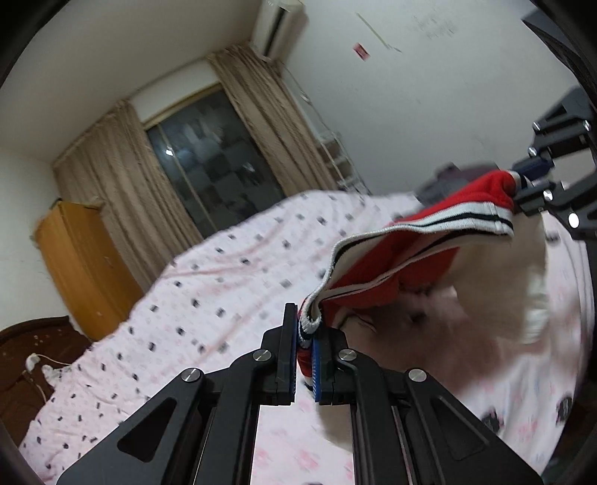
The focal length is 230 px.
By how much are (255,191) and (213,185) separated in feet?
1.36

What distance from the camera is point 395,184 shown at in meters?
1.75

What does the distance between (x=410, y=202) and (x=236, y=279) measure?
668 millimetres

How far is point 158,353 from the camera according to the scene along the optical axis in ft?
2.03

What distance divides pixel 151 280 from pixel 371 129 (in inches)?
93.12

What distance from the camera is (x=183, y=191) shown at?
1.94 meters

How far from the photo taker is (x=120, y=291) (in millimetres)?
1454

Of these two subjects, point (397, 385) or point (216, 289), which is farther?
point (216, 289)

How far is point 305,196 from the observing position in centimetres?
104.4

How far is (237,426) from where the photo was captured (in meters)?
0.04

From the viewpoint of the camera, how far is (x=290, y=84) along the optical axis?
1958 mm

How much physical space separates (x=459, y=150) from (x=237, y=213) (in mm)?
1933

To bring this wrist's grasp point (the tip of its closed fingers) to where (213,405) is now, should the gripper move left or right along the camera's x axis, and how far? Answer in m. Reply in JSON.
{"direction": "left", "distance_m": 0.029}

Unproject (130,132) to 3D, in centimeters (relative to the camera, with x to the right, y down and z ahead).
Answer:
(-171.0, -121.3, 159.5)

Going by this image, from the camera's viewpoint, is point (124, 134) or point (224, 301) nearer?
point (224, 301)

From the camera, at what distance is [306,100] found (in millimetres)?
1959

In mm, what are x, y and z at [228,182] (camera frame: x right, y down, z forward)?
(-687, -672, 2072)

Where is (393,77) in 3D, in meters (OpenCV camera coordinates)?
(0.607, -1.132, 1.062)

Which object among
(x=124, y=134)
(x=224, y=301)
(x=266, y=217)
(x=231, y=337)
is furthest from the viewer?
(x=124, y=134)

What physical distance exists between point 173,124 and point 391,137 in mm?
2058

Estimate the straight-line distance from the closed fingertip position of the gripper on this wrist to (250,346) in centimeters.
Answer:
35.1

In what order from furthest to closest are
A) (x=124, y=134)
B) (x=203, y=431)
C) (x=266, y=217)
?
(x=124, y=134)
(x=266, y=217)
(x=203, y=431)

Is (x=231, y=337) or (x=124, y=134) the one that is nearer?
(x=231, y=337)

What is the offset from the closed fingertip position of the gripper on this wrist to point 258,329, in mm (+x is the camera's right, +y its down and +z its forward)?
(-90, 133, 343)

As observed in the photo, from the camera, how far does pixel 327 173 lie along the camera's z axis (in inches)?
82.80

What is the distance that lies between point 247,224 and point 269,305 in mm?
591

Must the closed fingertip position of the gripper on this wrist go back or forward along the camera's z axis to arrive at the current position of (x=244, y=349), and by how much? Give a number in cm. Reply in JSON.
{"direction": "forward", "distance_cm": 30.0}
